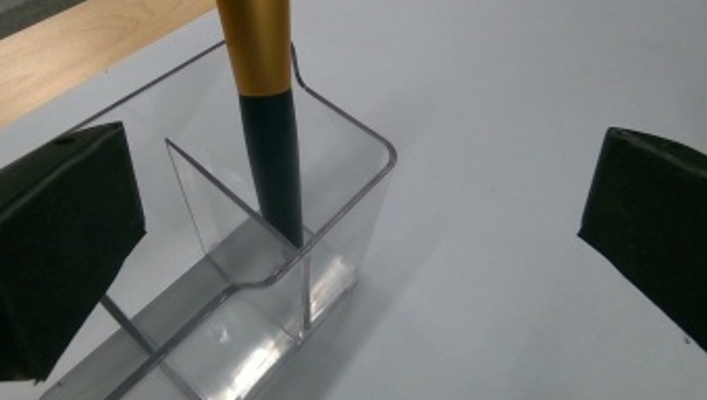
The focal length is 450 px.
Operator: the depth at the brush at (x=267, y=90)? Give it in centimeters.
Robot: 12.9 centimeters
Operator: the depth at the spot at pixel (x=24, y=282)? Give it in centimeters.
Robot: 5.9 centimeters
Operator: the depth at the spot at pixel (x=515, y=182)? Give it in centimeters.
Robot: 24.8 centimeters
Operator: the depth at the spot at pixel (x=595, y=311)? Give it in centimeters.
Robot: 21.1 centimeters
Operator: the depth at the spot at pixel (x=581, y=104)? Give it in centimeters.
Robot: 28.9 centimeters
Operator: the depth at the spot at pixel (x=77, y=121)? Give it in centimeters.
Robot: 24.1 centimeters
